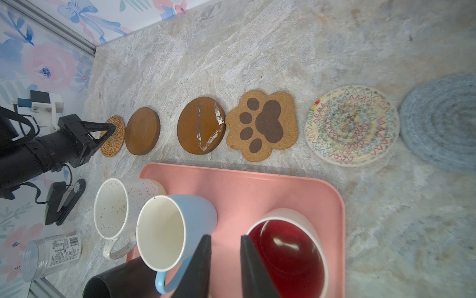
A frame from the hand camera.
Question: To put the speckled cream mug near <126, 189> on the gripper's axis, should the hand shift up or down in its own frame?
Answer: down

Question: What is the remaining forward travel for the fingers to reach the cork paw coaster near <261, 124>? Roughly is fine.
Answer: 21 cm

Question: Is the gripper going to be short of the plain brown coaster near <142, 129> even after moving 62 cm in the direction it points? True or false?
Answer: false

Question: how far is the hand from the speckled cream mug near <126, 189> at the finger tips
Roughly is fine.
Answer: 23 cm

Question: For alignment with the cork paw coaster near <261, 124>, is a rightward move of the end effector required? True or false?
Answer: true

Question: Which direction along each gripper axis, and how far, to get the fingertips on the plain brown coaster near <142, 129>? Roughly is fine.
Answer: 21 cm left, 6 cm down, 32 cm forward

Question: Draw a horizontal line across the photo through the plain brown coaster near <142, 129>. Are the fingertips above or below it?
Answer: below

